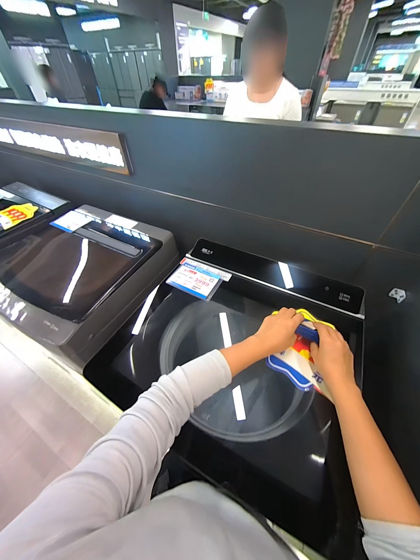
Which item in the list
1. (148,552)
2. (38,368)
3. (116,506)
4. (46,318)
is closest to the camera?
(148,552)

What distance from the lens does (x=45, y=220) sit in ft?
3.449

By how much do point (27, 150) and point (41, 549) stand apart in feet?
5.270

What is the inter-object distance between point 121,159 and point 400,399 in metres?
1.229

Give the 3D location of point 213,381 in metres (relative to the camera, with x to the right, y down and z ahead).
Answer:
(0.006, 0.186, 0.371)

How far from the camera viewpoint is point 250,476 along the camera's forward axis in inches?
28.53

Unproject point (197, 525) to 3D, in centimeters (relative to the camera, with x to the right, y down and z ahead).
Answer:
(-1.4, 27.2, 22.5)

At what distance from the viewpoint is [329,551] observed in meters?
0.338

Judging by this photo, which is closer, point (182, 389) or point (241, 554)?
point (241, 554)

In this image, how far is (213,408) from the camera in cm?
88.5

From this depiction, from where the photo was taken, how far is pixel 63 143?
910mm

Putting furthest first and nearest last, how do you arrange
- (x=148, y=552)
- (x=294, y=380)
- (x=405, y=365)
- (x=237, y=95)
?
(x=237, y=95), (x=405, y=365), (x=294, y=380), (x=148, y=552)

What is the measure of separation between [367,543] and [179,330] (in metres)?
0.563

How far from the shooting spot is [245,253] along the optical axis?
695mm

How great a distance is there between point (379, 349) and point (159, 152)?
44.01 inches

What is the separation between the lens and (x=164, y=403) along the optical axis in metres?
0.317

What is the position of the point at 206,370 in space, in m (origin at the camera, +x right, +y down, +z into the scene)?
(-0.006, 0.164, 0.370)

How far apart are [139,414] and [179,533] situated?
0.415ft

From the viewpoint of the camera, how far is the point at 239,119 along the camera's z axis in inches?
46.41

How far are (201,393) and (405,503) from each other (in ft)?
1.003

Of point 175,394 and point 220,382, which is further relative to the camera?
point 220,382

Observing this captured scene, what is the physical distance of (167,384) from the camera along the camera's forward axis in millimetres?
348

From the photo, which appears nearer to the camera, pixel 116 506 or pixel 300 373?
pixel 116 506
